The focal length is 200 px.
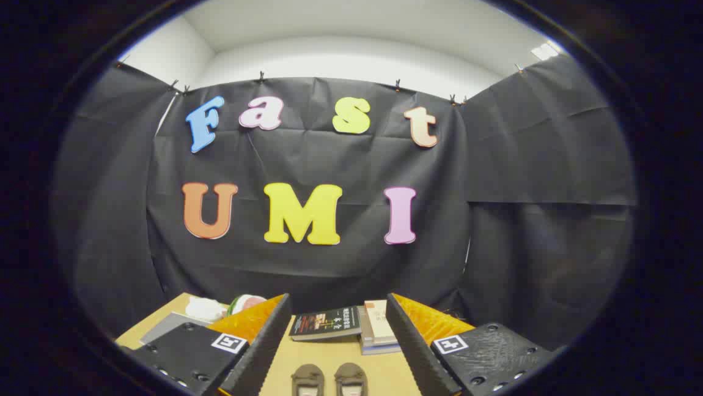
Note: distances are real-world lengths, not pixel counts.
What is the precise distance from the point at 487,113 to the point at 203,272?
1846mm

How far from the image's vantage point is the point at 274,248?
0.841 metres

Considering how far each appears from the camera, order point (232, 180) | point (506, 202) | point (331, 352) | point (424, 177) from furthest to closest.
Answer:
point (424, 177)
point (232, 180)
point (506, 202)
point (331, 352)

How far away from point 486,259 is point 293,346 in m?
1.009

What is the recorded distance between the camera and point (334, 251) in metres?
0.881

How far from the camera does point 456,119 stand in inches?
41.15

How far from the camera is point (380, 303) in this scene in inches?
25.98

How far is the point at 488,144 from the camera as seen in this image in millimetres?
843

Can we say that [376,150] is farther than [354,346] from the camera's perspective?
Yes

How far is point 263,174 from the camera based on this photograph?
0.871m

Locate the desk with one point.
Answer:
(323, 355)

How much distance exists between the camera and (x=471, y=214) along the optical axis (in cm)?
98.8

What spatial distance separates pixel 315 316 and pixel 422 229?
69.8 centimetres

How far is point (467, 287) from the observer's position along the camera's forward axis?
0.863 metres

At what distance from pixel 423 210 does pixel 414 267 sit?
343 mm

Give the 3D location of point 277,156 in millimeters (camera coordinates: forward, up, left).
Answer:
(890, 231, 354)

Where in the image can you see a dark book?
(324, 323)

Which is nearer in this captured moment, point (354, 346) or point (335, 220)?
point (354, 346)

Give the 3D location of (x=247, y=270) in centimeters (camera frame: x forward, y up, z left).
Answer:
(79.6, -39.4, 50.5)
